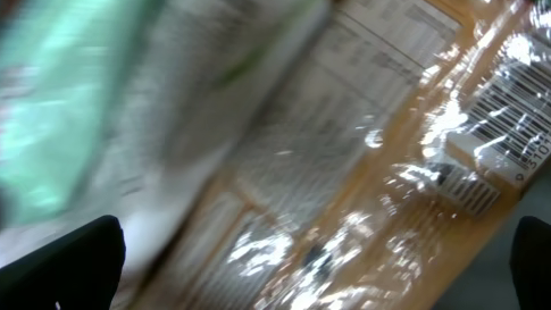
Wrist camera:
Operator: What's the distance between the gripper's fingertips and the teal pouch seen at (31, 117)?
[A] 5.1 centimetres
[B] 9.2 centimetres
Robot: [B]
